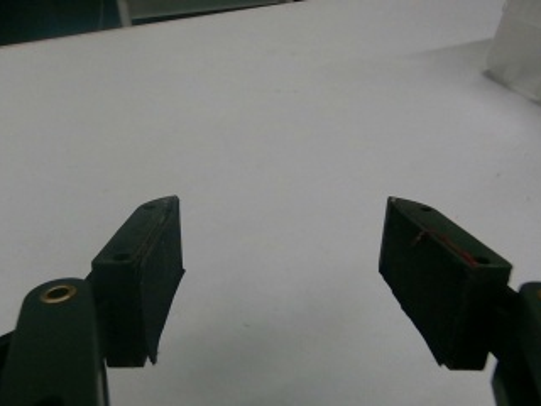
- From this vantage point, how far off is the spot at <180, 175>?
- 22 centimeters
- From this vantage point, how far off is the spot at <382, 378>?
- 14 centimeters
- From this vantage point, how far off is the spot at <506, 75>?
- 31 centimeters
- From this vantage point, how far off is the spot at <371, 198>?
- 21 centimeters
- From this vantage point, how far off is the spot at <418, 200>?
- 22 centimeters
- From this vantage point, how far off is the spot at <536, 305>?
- 6 centimeters
